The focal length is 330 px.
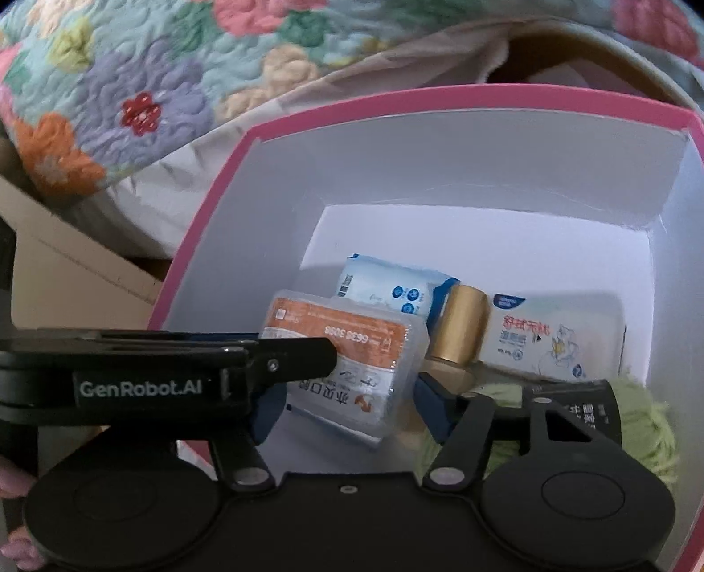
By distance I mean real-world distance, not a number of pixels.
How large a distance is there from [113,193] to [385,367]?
385 mm

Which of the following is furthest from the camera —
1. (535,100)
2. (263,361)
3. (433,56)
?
(433,56)

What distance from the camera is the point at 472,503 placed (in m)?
0.048

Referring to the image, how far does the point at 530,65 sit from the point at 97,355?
26.6 centimetres

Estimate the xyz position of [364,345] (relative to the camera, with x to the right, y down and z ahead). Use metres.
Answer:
(0.005, 0.024, 0.132)

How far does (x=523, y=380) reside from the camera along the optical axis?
153 millimetres

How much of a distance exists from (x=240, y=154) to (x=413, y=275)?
0.488 feet

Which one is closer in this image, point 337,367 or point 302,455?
point 337,367

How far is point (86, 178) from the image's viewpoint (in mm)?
287

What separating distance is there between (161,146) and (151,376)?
29.7cm

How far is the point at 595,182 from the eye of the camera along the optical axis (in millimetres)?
147

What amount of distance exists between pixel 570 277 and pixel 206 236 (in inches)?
9.31

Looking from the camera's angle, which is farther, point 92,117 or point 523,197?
point 92,117

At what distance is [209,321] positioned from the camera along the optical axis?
0.708 ft

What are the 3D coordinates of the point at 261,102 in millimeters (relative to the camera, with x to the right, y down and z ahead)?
(-75, -156, 242)

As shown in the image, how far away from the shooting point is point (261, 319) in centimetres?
25.7

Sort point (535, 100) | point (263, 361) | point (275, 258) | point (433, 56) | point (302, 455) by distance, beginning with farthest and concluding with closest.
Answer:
point (275, 258), point (302, 455), point (433, 56), point (535, 100), point (263, 361)

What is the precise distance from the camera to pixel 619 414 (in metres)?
0.090

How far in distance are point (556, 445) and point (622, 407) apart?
6.9 centimetres

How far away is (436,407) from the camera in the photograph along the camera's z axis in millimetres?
98

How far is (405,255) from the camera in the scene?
0.240 meters

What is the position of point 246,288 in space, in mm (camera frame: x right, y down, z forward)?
(-79, 1, 240)

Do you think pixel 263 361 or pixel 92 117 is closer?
pixel 263 361
